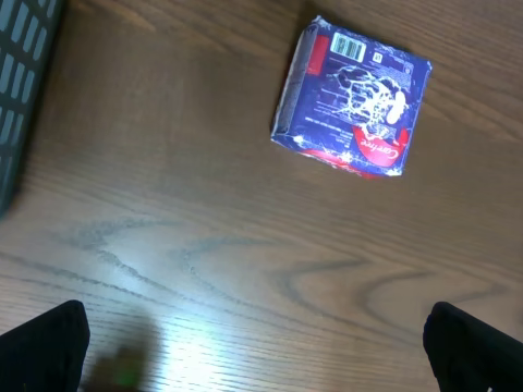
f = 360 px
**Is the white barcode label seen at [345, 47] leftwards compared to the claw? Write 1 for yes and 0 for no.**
0

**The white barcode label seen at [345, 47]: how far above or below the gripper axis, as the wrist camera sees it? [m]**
On the wrist cam picture, the white barcode label seen at [345, 47] is away from where the fingers aim, vertically, by 0.053 meters up.

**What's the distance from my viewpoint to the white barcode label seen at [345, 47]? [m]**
From where the picture was taken, the white barcode label seen at [345, 47] is about 0.327 meters away.

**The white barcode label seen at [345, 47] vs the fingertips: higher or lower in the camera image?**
The white barcode label seen at [345, 47] is higher in the camera image.

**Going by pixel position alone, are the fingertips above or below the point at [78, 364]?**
In the frame, the fingertips are above the point at [78, 364].

